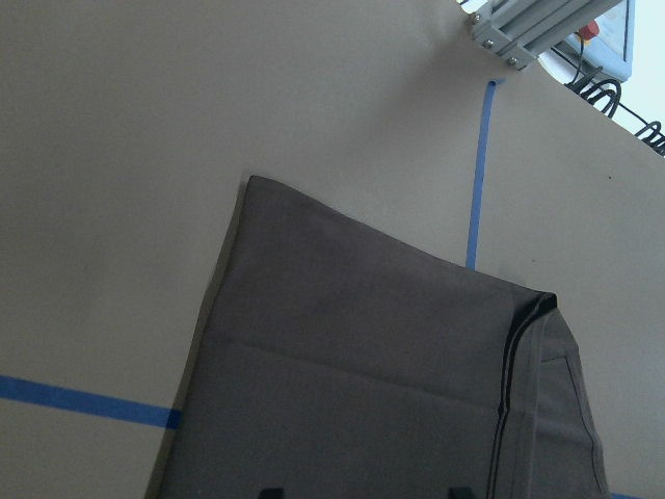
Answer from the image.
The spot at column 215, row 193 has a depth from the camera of 302 mm.
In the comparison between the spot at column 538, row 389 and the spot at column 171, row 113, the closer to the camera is the spot at column 171, row 113.
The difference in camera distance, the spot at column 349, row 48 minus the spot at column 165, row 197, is 97 mm.
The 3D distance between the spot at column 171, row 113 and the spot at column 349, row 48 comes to 160 mm.
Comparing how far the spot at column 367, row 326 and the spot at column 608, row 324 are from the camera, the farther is the spot at column 608, row 324.
